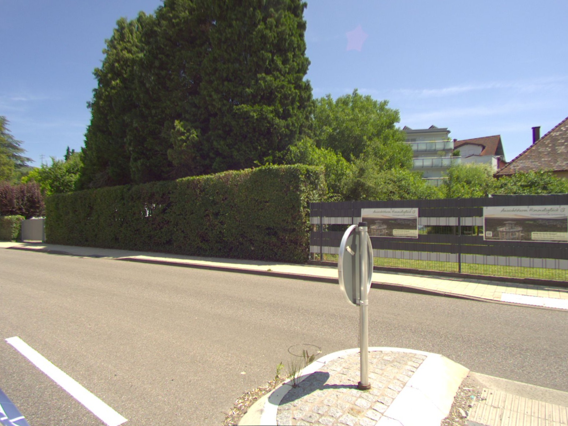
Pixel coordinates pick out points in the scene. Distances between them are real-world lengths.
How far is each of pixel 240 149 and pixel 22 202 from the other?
21.7 m

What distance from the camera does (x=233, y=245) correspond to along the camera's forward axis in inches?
457

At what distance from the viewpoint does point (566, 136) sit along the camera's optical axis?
2623 centimetres

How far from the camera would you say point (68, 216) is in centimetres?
1824

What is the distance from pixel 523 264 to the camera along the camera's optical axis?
7.30 m

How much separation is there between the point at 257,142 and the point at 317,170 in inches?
138

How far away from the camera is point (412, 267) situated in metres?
8.66

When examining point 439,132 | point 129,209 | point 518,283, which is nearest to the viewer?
point 518,283

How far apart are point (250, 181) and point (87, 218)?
10.5 meters

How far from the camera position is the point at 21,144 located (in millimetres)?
50983

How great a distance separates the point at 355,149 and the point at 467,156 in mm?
41209

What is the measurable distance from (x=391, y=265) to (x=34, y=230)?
77.2ft

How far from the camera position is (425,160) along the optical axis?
49.5m

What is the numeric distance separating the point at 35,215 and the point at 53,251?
1284 cm

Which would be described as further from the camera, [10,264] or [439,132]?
[439,132]

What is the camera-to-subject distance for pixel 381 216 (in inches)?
353

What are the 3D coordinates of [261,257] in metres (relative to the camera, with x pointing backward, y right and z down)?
(-11.08, -0.73, 1.37)

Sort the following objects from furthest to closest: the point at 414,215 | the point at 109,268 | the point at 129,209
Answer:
the point at 129,209 → the point at 109,268 → the point at 414,215

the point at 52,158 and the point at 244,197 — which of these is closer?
the point at 244,197

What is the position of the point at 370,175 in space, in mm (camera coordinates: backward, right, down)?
(-11281, 2708, -1156)

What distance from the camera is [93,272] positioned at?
9851mm

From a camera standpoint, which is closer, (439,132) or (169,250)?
(169,250)

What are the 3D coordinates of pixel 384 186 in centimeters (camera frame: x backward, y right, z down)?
(-1127, 315, -82)
